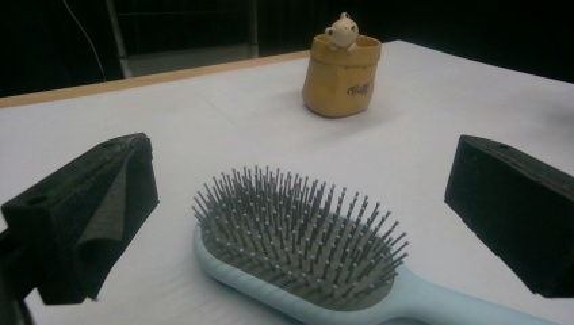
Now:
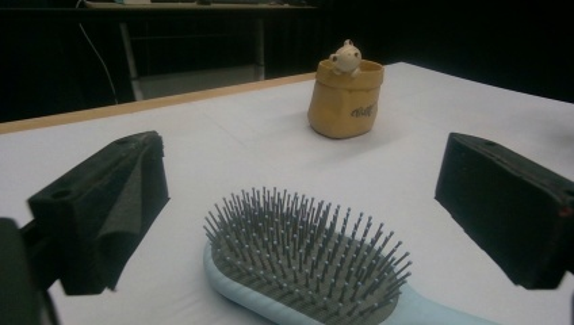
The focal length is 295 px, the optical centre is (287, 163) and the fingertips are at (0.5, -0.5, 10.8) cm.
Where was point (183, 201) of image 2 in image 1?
[172, 181]
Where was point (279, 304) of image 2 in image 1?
[272, 286]
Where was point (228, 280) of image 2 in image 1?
[218, 262]
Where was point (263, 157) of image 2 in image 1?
[255, 136]
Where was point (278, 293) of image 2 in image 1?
[270, 275]
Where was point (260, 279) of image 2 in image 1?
[251, 261]
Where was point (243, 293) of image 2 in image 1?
[234, 275]
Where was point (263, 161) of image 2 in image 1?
[255, 140]
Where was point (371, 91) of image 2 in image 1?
[368, 68]
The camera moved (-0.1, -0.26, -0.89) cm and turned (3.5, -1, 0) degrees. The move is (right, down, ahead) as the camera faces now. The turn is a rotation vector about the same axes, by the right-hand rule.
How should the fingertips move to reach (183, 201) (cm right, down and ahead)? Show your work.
Match in image 1: (172, 181)
Lens distortion: small
With the camera's turn undone = (172, 181) rotated by (-3.5, 1, 0) degrees = (177, 199)
Parallax in x = 177 - 183 = -6 px, too small to triangulate
Depth by eye: about 23.6 cm
Right of the camera = (x - centre x) * depth / focal length = (183 - 287) * 23.6 / 295 = -8.3 cm
Down from the camera = (y - centre y) * depth / focal length = (201 - 163) * 23.6 / 295 = 3.0 cm
Offset = (right, down, depth) - fingertips = (-8.3, 3.0, 23.6) - (0.5, -0.5, 10.8) = (-8.8, 3.5, 12.8) cm
Would the fingertips close on that exact spot? no
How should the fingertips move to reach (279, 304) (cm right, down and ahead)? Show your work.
Match in image 1: (272, 286)
Lens distortion: small
With the camera's turn undone = (272, 286) rotated by (-3.5, 1, 0) degrees = (277, 308)
Parallax in y = 308 - 304 = 4 px, too small to triangulate
Depth by eye: about 14.2 cm
Right of the camera = (x - centre x) * depth / focal length = (279 - 287) * 14.2 / 295 = -0.4 cm
Down from the camera = (y - centre y) * depth / focal length = (304 - 163) * 14.2 / 295 = 6.8 cm
Offset = (right, down, depth) - fingertips = (-0.4, 6.8, 14.2) - (0.5, -0.5, 10.8) = (-0.9, 7.3, 3.4) cm
Would the fingertips close on that exact spot? no
